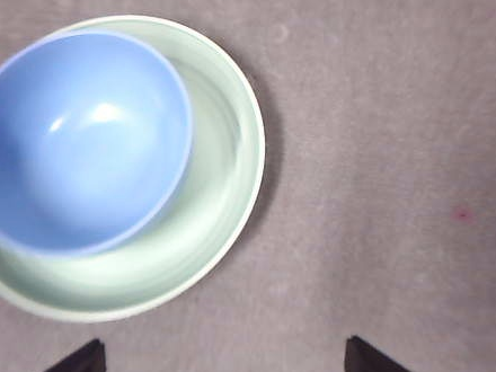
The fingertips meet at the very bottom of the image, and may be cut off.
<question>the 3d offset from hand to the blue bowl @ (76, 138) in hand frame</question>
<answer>10.1 centimeters to the left, then 0.7 centimeters up, then 24.2 centimeters forward</answer>
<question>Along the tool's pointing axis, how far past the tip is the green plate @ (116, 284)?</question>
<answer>17.5 centimeters</answer>
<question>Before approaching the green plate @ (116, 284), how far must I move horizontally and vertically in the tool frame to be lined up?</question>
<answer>6.7 centimeters to the left, then 7.0 centimeters down</answer>
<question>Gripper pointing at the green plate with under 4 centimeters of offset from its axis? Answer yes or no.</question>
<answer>no</answer>
